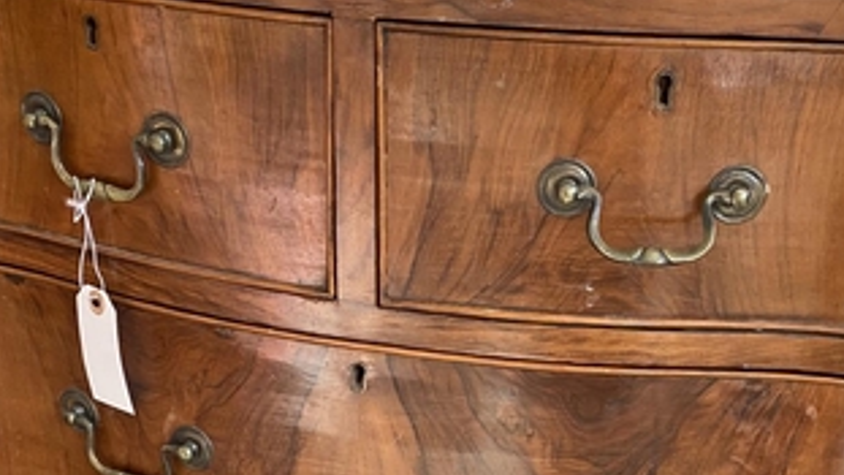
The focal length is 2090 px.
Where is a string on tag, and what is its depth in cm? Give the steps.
Pixel: (88, 232)
Endpoints: (77, 177), (101, 291)
Apparent span = √((101 − 77)² + (291 − 177)²) = 116 px
Actual span ≈ 6.3 cm
Distance from the camera = focal length × actual span ÷ apparent span = 2090 × 6.3 ÷ 116 = 113.5 cm
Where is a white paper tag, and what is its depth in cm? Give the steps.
Pixel: (101, 348)
Endpoints: (88, 283), (115, 408)
Apparent span = √((115 − 88)² + (408 − 283)²) = 128 px
Actual span ≈ 7.1 cm
Distance from the camera = focal length × actual span ÷ apparent span = 2090 × 7.1 ÷ 128 = 115.9 cm
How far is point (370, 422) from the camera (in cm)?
113.3
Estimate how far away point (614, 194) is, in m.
1.05
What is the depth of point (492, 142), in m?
1.04
